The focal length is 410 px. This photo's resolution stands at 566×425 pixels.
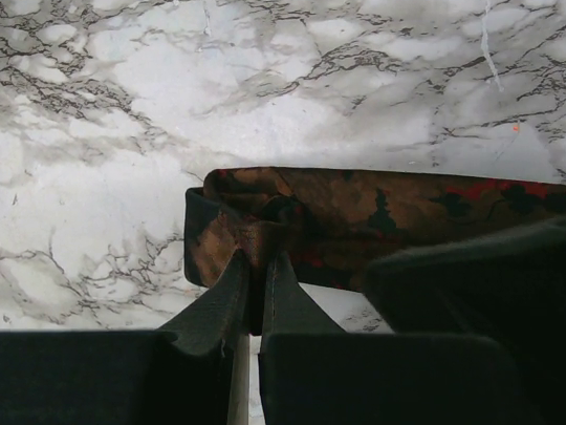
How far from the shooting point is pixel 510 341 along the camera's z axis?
3.52 inches

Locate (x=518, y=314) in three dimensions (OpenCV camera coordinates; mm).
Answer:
(50, 22, 87)

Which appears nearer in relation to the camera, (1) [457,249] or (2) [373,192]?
(1) [457,249]

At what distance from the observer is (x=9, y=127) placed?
9.42 inches

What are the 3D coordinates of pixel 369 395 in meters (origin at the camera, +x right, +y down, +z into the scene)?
(0.007, 0.014, 0.031)

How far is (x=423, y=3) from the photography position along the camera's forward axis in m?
0.174

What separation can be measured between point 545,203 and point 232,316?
131 millimetres

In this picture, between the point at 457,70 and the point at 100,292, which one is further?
the point at 100,292

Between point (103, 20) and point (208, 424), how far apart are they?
22.2 centimetres

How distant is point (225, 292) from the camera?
0.335ft

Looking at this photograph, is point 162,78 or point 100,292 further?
point 100,292

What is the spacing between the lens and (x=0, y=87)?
9.39 inches

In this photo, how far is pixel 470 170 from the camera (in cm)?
17.6

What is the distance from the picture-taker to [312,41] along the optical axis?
0.617ft

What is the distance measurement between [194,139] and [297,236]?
8.2 centimetres

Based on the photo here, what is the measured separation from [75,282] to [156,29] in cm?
14.8

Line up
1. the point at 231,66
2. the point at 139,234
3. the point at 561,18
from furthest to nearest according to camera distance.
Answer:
the point at 139,234 > the point at 231,66 > the point at 561,18

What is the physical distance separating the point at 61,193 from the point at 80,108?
0.050 meters

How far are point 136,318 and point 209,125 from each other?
0.374 feet

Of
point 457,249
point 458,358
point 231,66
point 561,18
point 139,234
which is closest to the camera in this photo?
point 458,358

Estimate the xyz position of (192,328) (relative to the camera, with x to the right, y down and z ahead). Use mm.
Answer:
(-18, 22, 80)

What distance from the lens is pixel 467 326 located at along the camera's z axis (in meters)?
0.099

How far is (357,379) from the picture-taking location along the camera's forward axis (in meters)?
0.032
